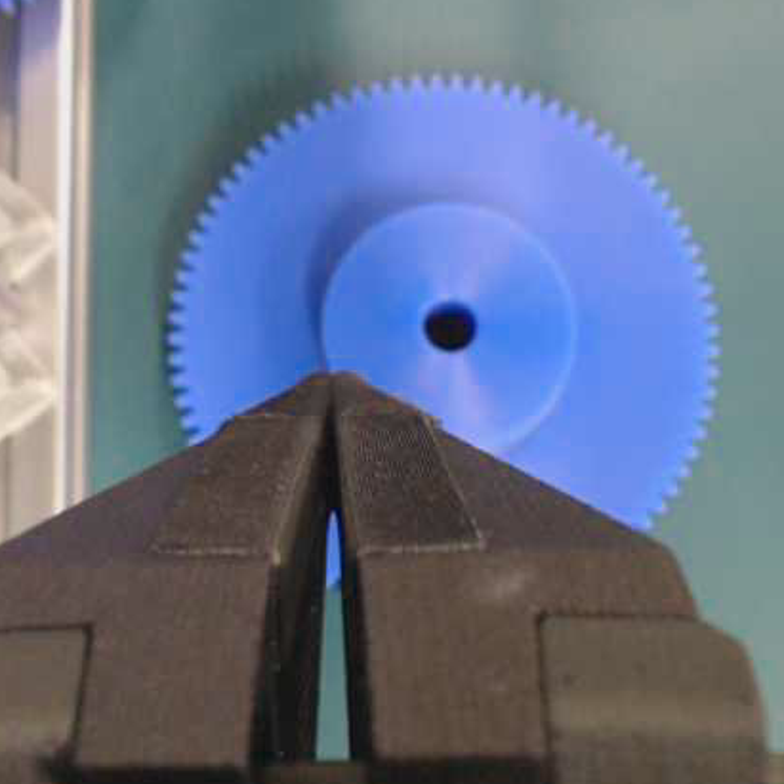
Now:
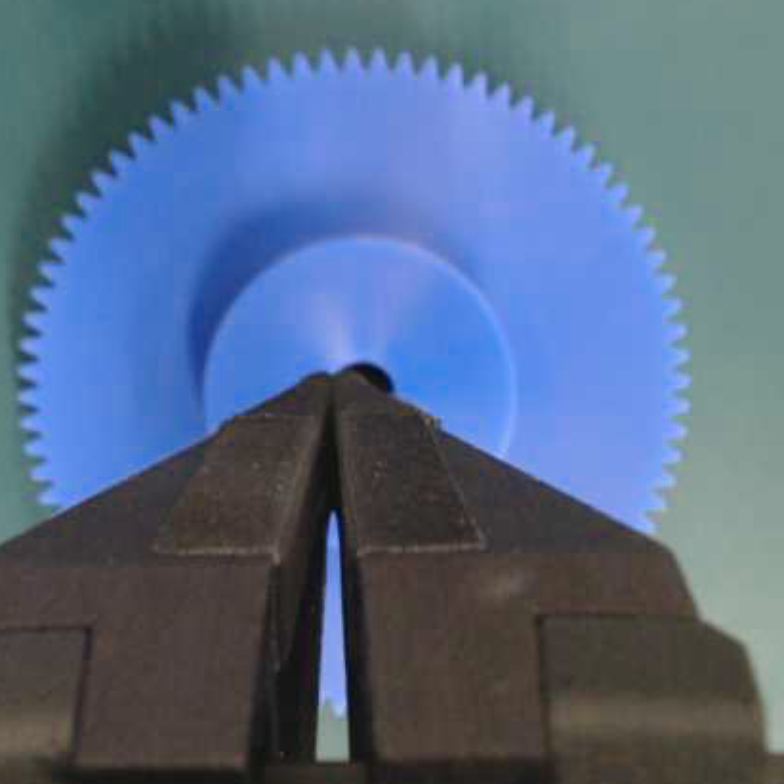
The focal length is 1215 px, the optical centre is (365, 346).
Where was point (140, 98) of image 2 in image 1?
[270, 112]
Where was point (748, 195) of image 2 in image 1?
[758, 197]
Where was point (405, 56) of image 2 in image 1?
[477, 79]
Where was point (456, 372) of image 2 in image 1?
[528, 311]
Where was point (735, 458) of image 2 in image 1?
[762, 411]
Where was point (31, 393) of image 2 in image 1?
[178, 335]
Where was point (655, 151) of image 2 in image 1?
[680, 162]
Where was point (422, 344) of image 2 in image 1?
[499, 288]
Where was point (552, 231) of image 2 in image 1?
[601, 210]
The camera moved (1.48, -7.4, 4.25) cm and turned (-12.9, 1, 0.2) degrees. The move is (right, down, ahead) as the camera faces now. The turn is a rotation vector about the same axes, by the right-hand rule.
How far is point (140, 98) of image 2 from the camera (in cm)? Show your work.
Same point in image 1: (270, 112)
Lens distortion: small
With the camera's turn undone = (270, 112) rotated by (12.9, -1, -0.2) degrees = (239, -190)
Parallax in y = -190 − 98 = -288 px
Pixels from centre = -190 − 346 = -536 px
Depth = (focal length × move down − pixels from centre × move ahead) / parallax = (1215 × (-7.4) − (-536) × 4.25) / (-288) = (-8991 − (-2278)) / (-288) = -6713 / (-288) = 23.3 cm
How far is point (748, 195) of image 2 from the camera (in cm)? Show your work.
Same point in image 1: (758, 197)
Lens distortion: small
With the camera's turn undone = (758, 197) rotated by (12.9, -1, -0.2) degrees = (755, -93)
Parallax in y = -93 − 195 = -288 px
Pixels from centre = -93 − 346 = -439 px
Depth = (focal length × move down − pixels from centre × move ahead) / parallax = (1215 × (-7.4) − (-439) × 4.25) / (-288) = (-8991 − (-1865.75)) / (-288) = -7125.25 / (-288) = 24.7 cm
